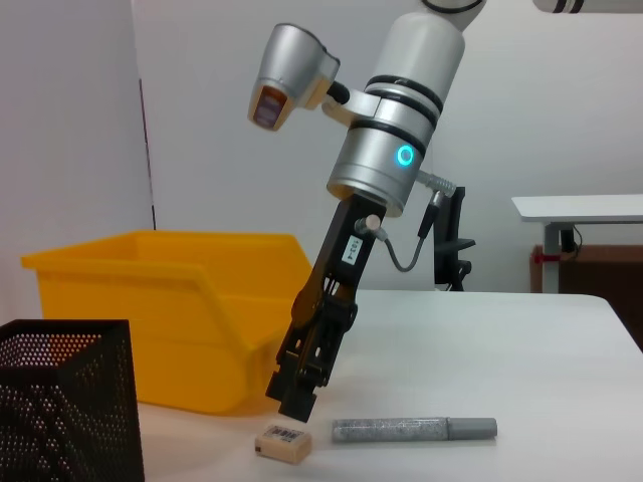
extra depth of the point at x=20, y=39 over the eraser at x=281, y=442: 22.8 centimetres.
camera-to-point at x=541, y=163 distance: 255.4 centimetres.
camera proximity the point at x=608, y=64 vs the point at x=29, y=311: The point at x=29, y=311.
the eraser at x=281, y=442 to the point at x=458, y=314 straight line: 34.6 centimetres.
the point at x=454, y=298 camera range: 75.5 centimetres.
